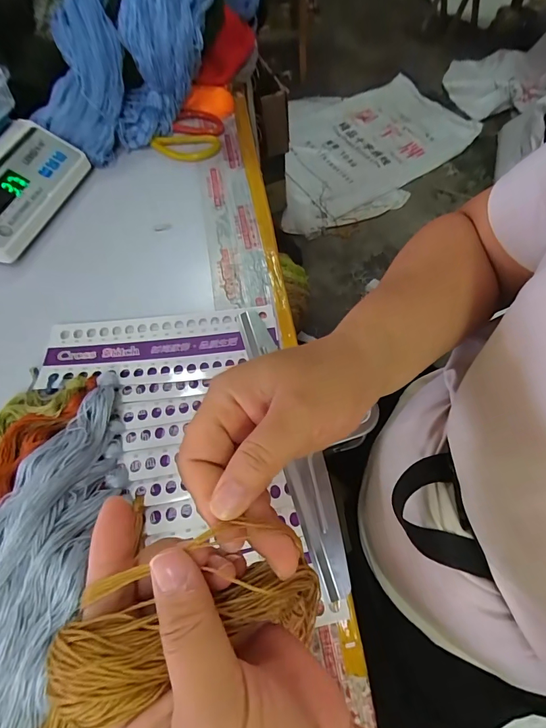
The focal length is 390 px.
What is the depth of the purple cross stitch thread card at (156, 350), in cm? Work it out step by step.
Edge pixels: (42, 360), (243, 341)
Actual span ≈ 22.0 cm
Span in the image = √((243 - 42)² + (360 - 341)²) = 202 px
Depth = focal length · actual span / span in the image = 390 · 22.0 / 202 = 42.5 cm
